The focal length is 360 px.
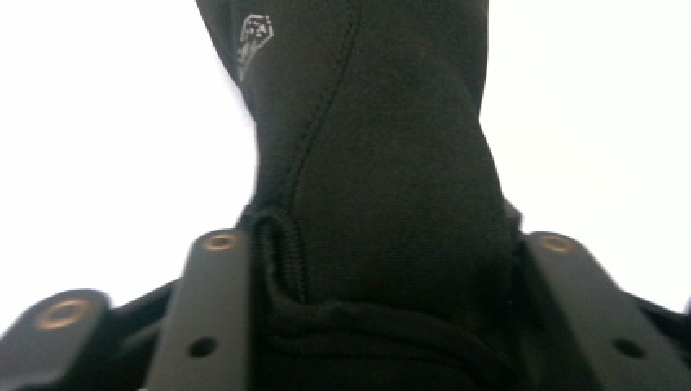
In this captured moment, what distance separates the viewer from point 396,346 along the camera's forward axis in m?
0.067

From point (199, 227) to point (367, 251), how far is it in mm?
63

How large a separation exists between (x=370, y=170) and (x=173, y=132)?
0.080m

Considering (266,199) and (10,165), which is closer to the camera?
(266,199)

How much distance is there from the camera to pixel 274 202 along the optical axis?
0.081 meters

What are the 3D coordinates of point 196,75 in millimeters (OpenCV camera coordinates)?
(-53, -43, 125)

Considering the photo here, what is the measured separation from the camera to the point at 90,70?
12.8 centimetres

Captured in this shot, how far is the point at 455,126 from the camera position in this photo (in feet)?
0.277

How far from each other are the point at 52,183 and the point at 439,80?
12.5cm

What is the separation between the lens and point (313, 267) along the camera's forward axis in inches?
2.94

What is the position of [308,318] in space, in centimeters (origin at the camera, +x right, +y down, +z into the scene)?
(-0.7, 2.4, 6.8)

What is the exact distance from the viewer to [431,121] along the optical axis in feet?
0.272

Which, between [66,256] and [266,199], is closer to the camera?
[266,199]

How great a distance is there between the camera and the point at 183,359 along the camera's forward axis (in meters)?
0.050

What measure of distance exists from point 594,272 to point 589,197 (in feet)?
0.217

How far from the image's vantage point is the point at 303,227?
77mm

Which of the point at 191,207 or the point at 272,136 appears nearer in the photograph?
the point at 272,136
